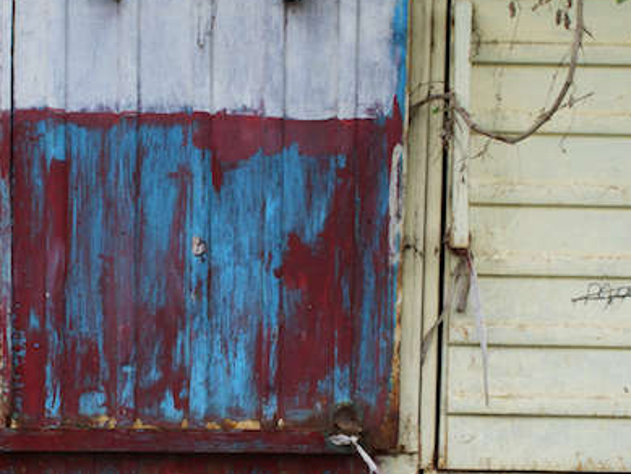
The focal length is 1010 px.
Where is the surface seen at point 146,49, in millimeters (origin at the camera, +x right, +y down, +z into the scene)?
(-402, -446, 2367)

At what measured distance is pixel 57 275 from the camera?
2.39 metres

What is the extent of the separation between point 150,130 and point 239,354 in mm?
581

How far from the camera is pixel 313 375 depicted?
8.07 feet

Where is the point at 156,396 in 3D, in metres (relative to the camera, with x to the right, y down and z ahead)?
(-0.39, 0.39, 2.44)

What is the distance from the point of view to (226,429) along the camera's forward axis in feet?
8.04

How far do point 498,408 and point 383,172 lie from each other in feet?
2.15

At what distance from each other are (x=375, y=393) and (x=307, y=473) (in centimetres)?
26

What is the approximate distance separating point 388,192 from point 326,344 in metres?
0.40

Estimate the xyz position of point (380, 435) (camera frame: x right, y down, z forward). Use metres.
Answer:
(0.16, 0.48, 2.47)

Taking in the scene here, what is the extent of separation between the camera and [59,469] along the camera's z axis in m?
2.46

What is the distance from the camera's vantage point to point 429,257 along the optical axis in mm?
2523

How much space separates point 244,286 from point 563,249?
31.2 inches

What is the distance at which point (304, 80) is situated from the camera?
7.88 feet

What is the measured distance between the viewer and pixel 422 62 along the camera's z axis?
2.48 metres

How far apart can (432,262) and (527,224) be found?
25 cm

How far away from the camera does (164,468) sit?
2.47 meters

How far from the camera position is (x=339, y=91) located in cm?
241
